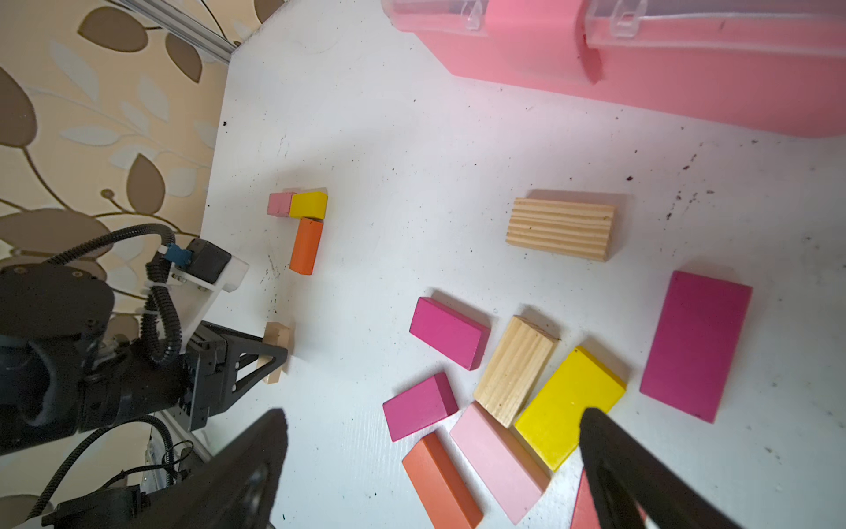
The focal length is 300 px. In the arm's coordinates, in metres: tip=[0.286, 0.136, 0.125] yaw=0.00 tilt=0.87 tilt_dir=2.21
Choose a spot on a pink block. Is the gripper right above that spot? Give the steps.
Pink block: pixel (280, 204)
Going straight down, the gripper lands at: (529, 381)
Error right in the picture ~ -0.318 m
Error up in the picture ~ 0.176 m
Picture right, in the arm's axes = (cos(yaw), sin(yaw)) = (cos(0.00), sin(0.00)) = (1.000, 0.000)
Picture up, in the arm's axes = (-sin(yaw), cos(yaw)) = (0.000, 1.000)
Move = error right * picture right + error up * picture up = -0.318 * (1.000, 0.000) + 0.176 * (0.000, 1.000) = (-0.318, 0.176) m
Goal = tip + move = (0.286, 0.136) + (-0.318, 0.176) = (-0.032, 0.312) m
Distance to move = sqrt((-0.318)**2 + 0.176**2) = 0.363 m
Lined up (within 0.02 m)? 0.363 >= 0.02, so no
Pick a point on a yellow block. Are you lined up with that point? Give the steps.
Yellow block: pixel (309, 204)
Going straight down, the gripper lands at: (529, 381)
Error right in the picture ~ -0.247 m
Error up in the picture ~ 0.160 m
Picture right, in the arm's axes = (cos(yaw), sin(yaw)) = (cos(0.00), sin(0.00)) = (1.000, 0.000)
Picture up, in the arm's axes = (-sin(yaw), cos(yaw)) = (0.000, 1.000)
Move = error right * picture right + error up * picture up = -0.247 * (1.000, 0.000) + 0.160 * (0.000, 1.000) = (-0.247, 0.160) m
Goal = tip + move = (0.286, 0.136) + (-0.247, 0.160) = (0.039, 0.296) m
Distance to move = sqrt((-0.247)**2 + 0.160**2) = 0.294 m
Lined up (within 0.02 m)? 0.294 >= 0.02, so no
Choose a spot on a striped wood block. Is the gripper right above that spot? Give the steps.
Striped wood block: pixel (561, 229)
Going straight down, the gripper lands at: (529, 381)
Error right in the picture ~ 0.024 m
Error up in the picture ~ 0.085 m
Picture right, in the arm's axes = (cos(yaw), sin(yaw)) = (cos(0.00), sin(0.00)) = (1.000, 0.000)
Picture up, in the arm's axes = (-sin(yaw), cos(yaw)) = (0.000, 1.000)
Move = error right * picture right + error up * picture up = 0.024 * (1.000, 0.000) + 0.085 * (0.000, 1.000) = (0.024, 0.085) m
Goal = tip + move = (0.286, 0.136) + (0.024, 0.085) = (0.310, 0.221) m
Distance to move = sqrt(0.024**2 + 0.085**2) = 0.088 m
Lined up (within 0.02 m)? 0.088 >= 0.02, so no
